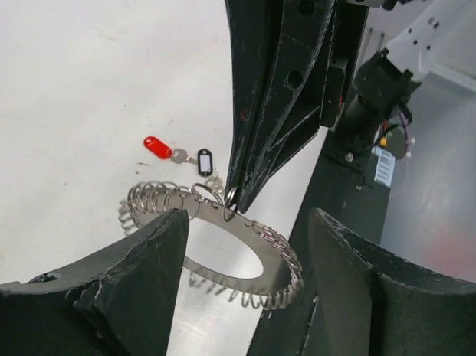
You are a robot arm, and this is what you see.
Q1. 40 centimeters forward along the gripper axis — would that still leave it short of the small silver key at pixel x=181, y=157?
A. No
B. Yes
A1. A. No

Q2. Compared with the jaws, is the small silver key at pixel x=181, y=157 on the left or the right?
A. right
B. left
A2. B. left

